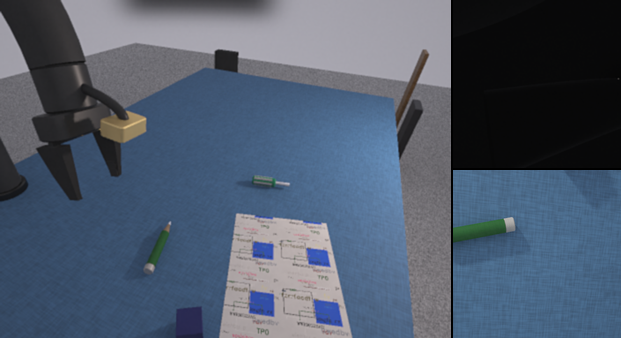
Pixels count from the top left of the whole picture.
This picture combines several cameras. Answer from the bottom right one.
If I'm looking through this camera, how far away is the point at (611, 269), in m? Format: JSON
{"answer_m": 0.318}

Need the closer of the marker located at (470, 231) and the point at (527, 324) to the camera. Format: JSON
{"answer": "marker located at (470, 231)"}

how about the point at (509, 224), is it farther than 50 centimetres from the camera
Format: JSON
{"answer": false}

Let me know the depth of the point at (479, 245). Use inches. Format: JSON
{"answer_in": 10.3}

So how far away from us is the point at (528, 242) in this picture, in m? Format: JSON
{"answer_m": 0.280}

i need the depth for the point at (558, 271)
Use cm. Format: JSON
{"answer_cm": 29.5}

